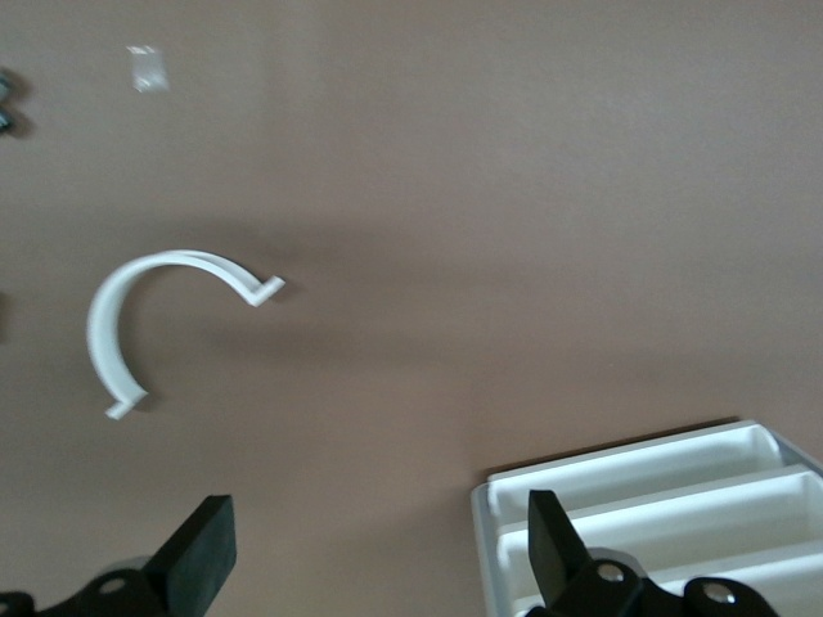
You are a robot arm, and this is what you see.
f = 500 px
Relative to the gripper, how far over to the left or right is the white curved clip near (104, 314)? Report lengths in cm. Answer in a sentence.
The left-right offset of the white curved clip near (104, 314) with respect to the end effector is 26 centimetres left.
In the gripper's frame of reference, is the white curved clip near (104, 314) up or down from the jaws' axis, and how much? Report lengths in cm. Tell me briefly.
Move 4 centimetres up.
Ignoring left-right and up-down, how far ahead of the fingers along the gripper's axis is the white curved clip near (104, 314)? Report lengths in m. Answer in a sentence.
The approach depth from the fingertips to the white curved clip near (104, 314) is about 0.27 metres.
